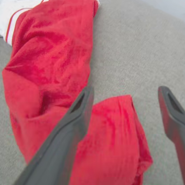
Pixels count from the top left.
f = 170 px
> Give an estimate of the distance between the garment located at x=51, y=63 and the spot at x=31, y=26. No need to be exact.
7 centimetres.
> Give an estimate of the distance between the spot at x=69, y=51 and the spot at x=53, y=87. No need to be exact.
6 centimetres.
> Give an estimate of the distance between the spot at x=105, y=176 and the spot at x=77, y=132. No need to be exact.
11 centimetres.
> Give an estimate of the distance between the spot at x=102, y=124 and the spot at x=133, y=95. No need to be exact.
8 centimetres.
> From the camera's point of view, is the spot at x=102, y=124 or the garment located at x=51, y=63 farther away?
The garment located at x=51, y=63.
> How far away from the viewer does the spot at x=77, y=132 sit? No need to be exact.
9 centimetres.
